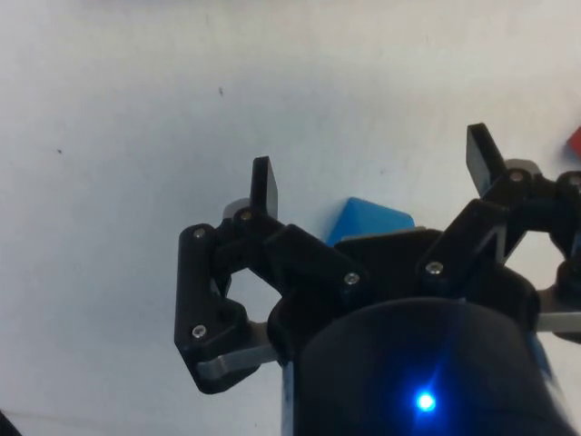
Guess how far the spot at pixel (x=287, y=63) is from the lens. 12.9 inches
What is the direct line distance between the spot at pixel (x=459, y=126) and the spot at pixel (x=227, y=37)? 6.2 inches
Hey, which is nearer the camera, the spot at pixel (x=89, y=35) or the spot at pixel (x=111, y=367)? The spot at pixel (x=89, y=35)
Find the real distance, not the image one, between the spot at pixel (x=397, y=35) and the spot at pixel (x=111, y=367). 14.5 inches
